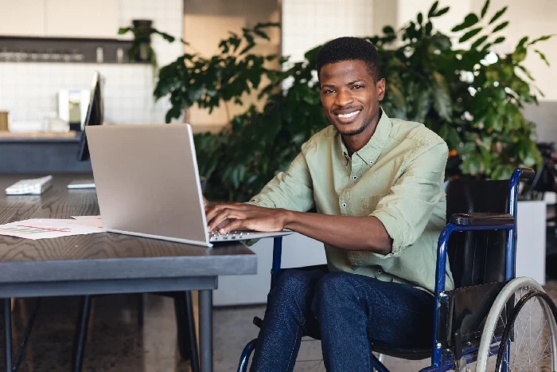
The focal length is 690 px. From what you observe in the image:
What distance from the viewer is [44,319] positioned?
3.26 meters

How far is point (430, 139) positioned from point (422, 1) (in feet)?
17.0

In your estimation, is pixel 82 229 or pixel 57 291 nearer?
pixel 57 291

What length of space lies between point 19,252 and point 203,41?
6679 millimetres

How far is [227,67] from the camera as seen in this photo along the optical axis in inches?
132

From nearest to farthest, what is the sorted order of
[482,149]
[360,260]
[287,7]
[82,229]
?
[82,229] < [360,260] < [482,149] < [287,7]

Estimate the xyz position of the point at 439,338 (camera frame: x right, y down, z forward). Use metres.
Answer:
(0.34, 0.32, 1.45)

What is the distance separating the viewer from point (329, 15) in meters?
6.84

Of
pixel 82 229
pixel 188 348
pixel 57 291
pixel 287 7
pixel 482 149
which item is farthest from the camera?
pixel 287 7

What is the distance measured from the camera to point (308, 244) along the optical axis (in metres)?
3.24

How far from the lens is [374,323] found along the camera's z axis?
151 cm

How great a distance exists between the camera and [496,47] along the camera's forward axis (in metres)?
7.83

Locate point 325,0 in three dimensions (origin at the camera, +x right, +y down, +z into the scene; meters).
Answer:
(0.46, -1.82, 6.80)

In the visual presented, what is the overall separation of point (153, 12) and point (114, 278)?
5821 mm

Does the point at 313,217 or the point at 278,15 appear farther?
the point at 278,15

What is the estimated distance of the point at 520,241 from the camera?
3.66 m

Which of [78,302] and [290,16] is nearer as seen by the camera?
[78,302]

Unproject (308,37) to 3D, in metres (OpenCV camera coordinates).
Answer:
(0.29, -1.45, 6.81)

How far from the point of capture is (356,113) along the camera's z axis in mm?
1672

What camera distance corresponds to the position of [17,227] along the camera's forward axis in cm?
139

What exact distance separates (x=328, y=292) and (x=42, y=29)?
5466 mm

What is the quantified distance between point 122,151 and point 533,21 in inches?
325

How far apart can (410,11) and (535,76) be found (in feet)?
8.94
